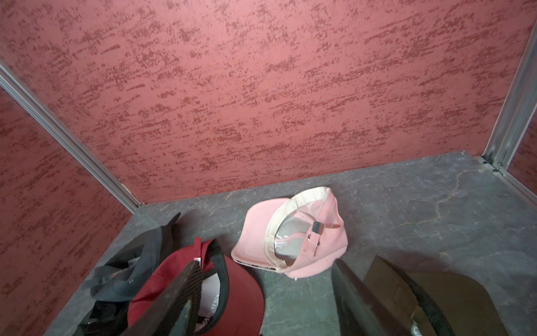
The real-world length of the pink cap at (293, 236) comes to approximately 26.2 centimeters.
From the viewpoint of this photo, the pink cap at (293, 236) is 44.2 centimeters away.
